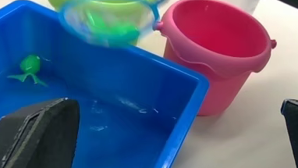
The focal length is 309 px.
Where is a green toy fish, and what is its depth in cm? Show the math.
Location: (31, 67)
Edge pixels: (27, 78), (30, 54)
Size in the image = √((30 − 27)² + (78 − 54)²) = 24 px
Real size ≈ 2.4 cm
Distance from the camera = focal length × real size / size in the image = 309 × 2.4 / 24 = 30.9 cm
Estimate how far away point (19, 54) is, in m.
0.30
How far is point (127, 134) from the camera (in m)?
0.30
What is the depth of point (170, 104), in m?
0.28
